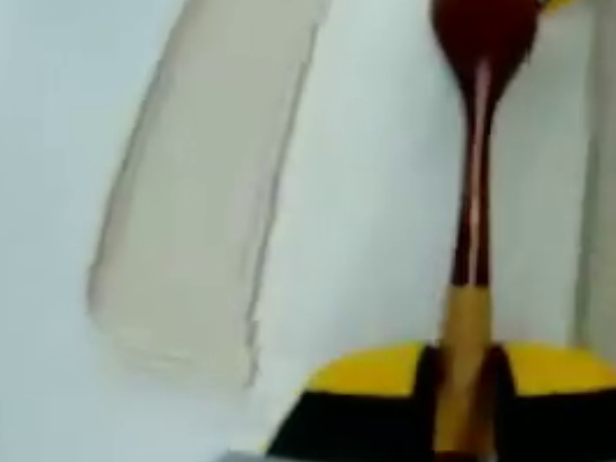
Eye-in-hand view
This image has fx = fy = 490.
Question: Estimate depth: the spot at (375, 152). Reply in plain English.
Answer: Around 14.5 centimeters.

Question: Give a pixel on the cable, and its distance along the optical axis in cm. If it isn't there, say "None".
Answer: None

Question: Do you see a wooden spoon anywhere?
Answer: yep

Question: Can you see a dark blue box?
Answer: nope

